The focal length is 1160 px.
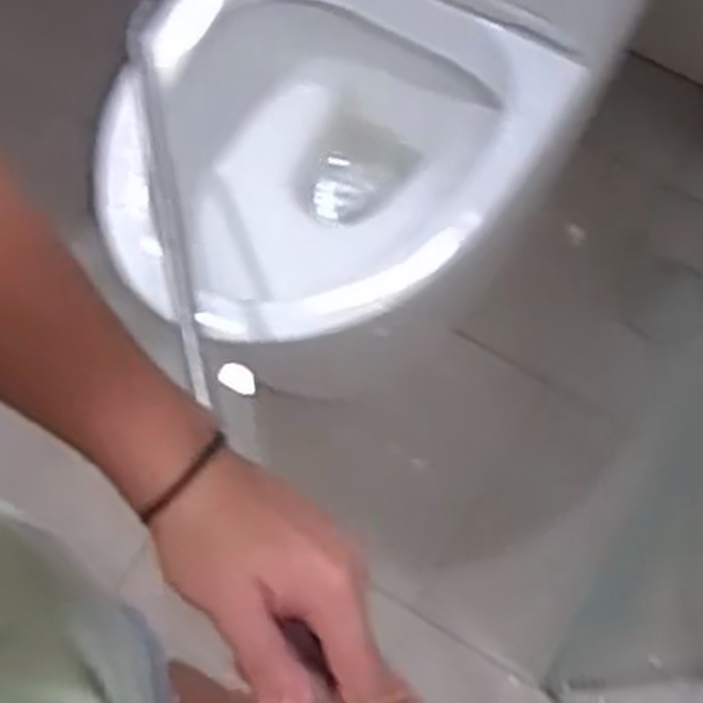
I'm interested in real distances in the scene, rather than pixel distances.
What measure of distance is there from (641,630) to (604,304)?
16.25 inches

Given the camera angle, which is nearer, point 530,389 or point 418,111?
point 418,111

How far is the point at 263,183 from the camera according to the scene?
1227 mm

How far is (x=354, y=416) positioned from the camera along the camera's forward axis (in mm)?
1398

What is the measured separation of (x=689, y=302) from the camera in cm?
143.8

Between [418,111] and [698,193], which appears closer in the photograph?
[418,111]

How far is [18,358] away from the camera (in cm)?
48.1

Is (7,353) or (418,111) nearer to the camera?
(7,353)

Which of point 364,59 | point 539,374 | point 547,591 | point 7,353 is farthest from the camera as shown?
point 539,374

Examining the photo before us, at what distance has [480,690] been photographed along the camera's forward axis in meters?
1.306

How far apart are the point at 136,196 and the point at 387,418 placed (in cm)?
47.8

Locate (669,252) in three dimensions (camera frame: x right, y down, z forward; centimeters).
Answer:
(40.9, -12.7, 145.1)

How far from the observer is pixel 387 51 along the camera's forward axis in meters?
1.165

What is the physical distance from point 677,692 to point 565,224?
59.5 centimetres

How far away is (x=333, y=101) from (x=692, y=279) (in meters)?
0.536

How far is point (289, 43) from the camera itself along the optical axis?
1.181m

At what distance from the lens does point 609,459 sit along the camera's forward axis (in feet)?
4.651

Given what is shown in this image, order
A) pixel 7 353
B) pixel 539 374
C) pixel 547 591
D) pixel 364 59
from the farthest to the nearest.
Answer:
pixel 539 374
pixel 547 591
pixel 364 59
pixel 7 353

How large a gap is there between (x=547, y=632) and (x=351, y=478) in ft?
0.935

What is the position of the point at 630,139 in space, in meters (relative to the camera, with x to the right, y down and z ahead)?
(0.361, -0.275, 1.458)

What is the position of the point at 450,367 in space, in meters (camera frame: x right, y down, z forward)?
(0.122, 0.020, 1.411)

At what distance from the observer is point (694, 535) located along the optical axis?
4.426ft

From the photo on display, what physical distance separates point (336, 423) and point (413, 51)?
465mm
